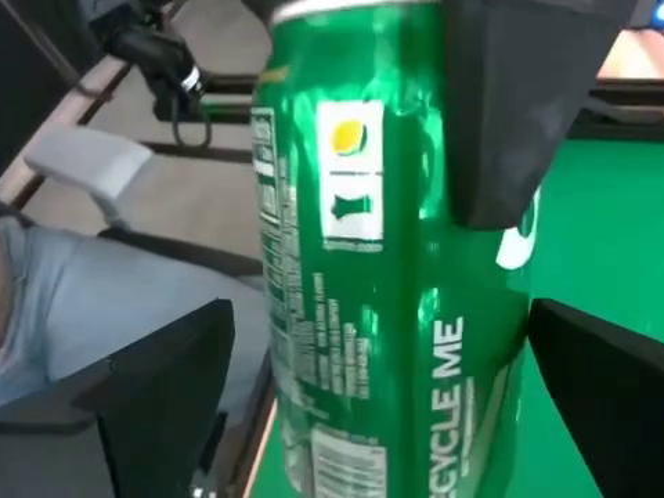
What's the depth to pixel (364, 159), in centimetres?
7.9 cm

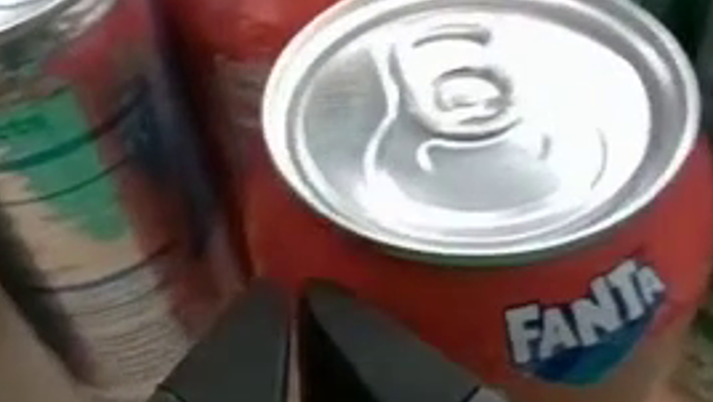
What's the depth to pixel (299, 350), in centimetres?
9.6 cm

